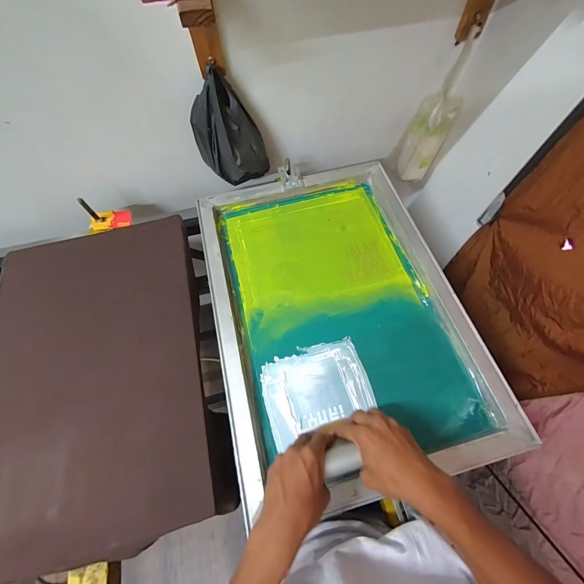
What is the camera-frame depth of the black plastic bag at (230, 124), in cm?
65.7
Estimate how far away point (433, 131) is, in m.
0.791
